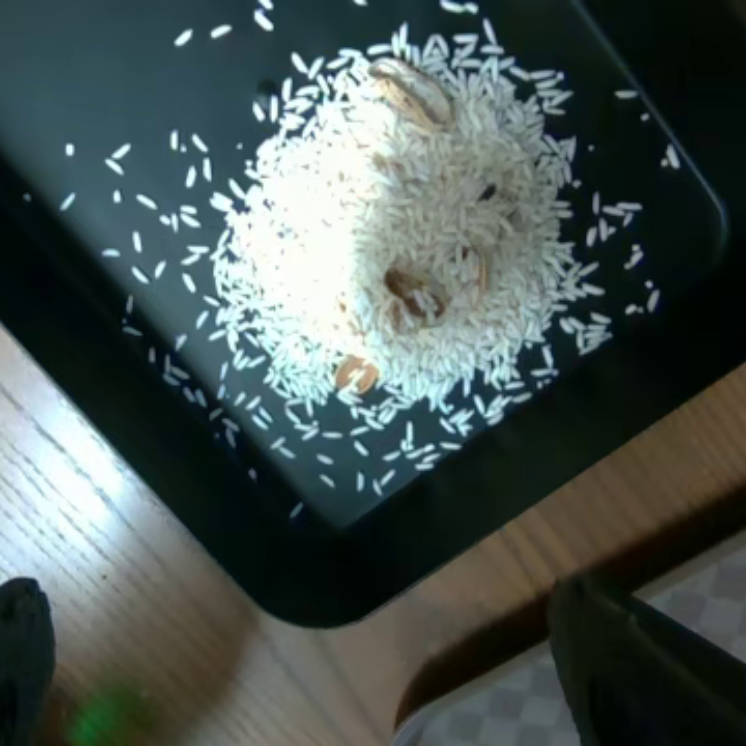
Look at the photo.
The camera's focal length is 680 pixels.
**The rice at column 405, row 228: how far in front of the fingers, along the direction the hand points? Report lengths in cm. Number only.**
12.2

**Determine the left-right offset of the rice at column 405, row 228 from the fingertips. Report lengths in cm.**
right: 3.2

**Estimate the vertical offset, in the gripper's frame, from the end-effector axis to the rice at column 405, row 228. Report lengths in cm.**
up: 2.4

